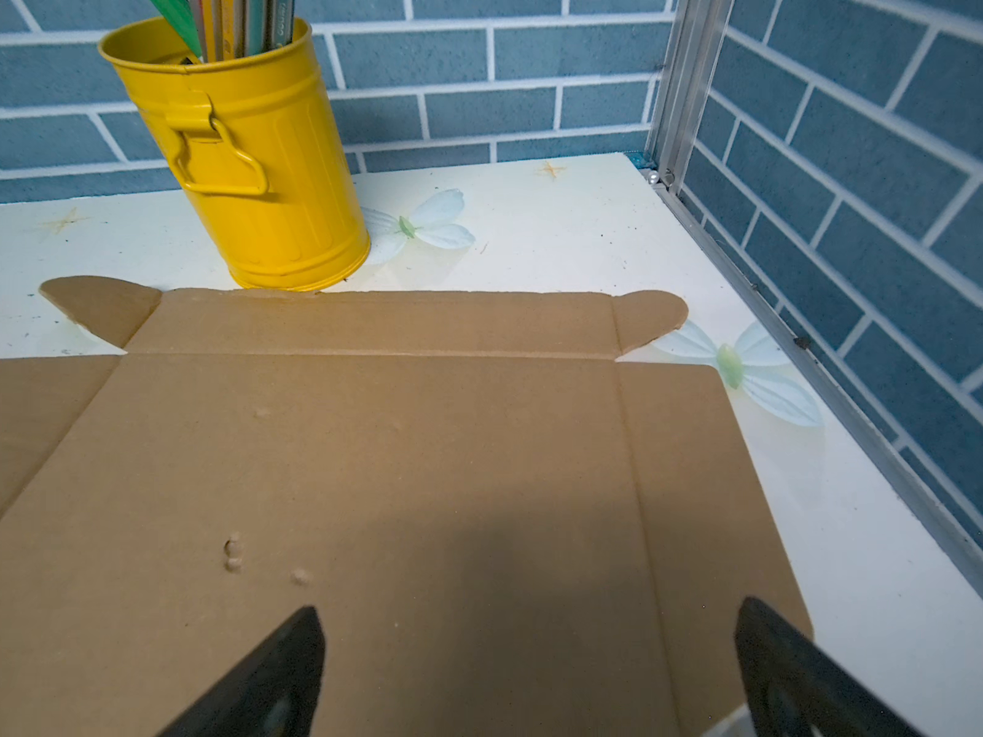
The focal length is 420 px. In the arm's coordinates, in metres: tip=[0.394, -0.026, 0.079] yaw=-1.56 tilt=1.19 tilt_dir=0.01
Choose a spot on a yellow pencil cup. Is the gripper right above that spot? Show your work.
Yellow pencil cup: at (240, 124)
Spot straight below the gripper: (517, 678)
Gap right in the picture ≈ -0.130 m
Gap up in the picture ≈ 0.192 m
Picture right, in the arm's axes = (cos(yaw), sin(yaw)) = (cos(-1.56), sin(-1.56)) = (0.011, -1.000)
Picture up, in the arm's axes = (-sin(yaw), cos(yaw)) = (1.000, 0.011)
Move = gap right * picture right + gap up * picture up = -0.130 * (0.011, -1.000) + 0.192 * (1.000, 0.011) = (0.191, 0.132) m
Target = tip + move = (0.394, -0.026) + (0.191, 0.132) = (0.585, 0.106) m
Length of the move = sqrt(0.191^2 + 0.132^2) = 0.232 m
Lined up (within 0.02 m)? 0.232 >= 0.02, so no
